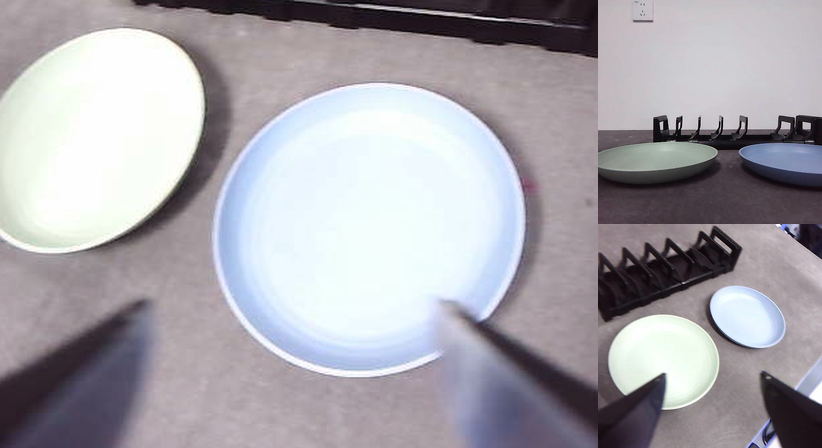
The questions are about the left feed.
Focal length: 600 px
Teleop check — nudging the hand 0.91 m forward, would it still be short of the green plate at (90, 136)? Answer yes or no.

No

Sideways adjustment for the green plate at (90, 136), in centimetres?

Left 17.8 cm

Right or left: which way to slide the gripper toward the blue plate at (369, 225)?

Right

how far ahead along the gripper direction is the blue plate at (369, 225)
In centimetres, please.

About 25.6 cm

